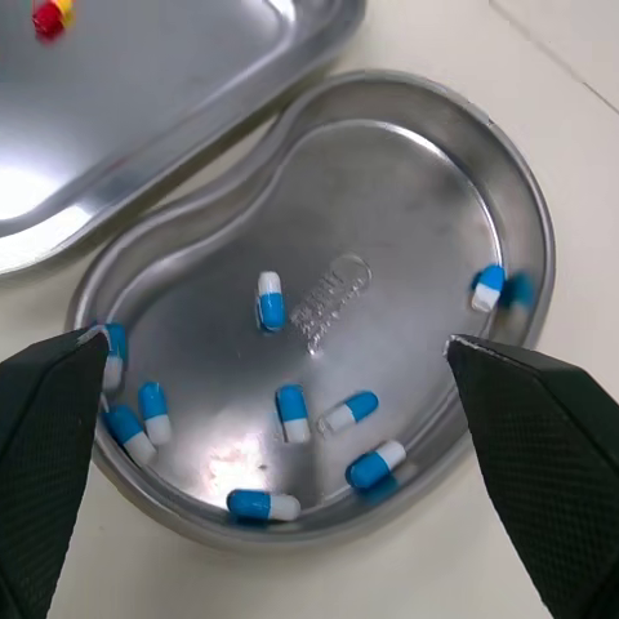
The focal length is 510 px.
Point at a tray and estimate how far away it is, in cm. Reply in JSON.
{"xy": [383, 192], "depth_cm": 19.8}
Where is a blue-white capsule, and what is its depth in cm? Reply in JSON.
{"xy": [374, 464], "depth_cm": 15.5}
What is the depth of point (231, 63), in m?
0.21
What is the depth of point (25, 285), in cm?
16.4
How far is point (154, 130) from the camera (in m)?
0.19
